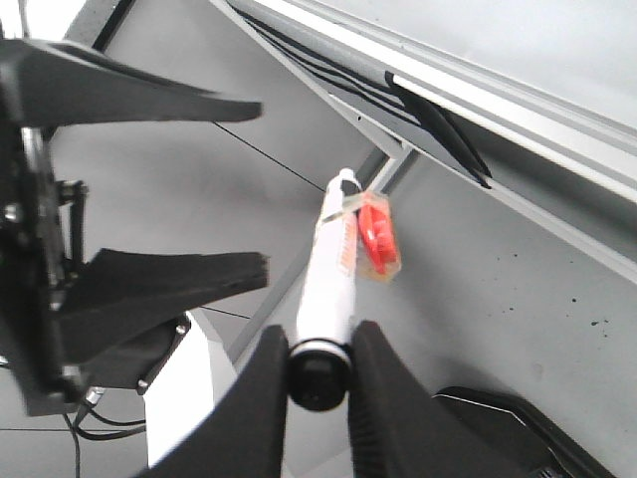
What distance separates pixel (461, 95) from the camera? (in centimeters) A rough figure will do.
I'd estimate 34 centimeters.
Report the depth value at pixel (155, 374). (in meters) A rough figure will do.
It's about 0.50 meters away.
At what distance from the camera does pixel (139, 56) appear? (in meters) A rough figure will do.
Looks like 0.80 meters.
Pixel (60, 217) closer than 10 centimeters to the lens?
No
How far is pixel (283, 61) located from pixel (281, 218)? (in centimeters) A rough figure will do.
Roughly 42 centimeters in a straight line.
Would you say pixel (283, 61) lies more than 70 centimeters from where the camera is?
Yes
